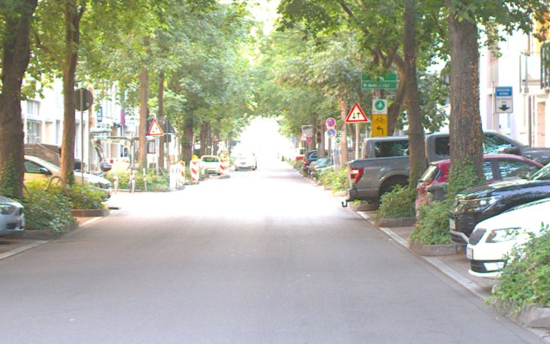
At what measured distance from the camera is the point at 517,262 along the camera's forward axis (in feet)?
57.4

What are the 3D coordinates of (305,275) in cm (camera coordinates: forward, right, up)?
(2252, 40, -133)

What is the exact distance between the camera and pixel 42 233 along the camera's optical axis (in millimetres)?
33457

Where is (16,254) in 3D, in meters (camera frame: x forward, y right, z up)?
(27.88, -4.16, -1.32)

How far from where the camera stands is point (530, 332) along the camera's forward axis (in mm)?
15749

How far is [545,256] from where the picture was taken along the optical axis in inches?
683

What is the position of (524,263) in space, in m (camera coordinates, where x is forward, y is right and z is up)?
(19.03, 2.74, -1.00)

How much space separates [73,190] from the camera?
37992mm

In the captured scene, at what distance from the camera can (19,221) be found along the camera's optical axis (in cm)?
3145

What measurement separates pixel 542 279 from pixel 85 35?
101 ft

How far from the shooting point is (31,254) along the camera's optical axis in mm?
28394

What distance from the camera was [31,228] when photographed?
1247 inches

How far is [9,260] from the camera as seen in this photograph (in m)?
26.6
